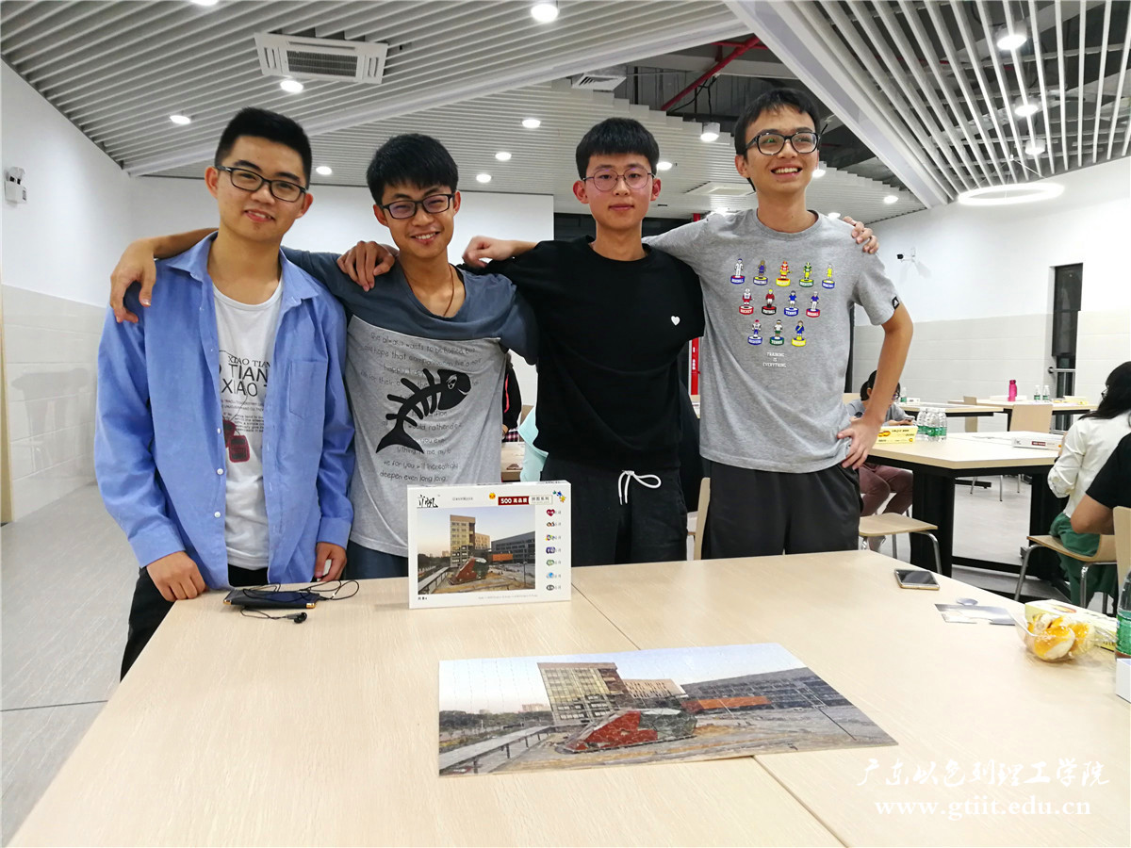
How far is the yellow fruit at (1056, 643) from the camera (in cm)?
132.4
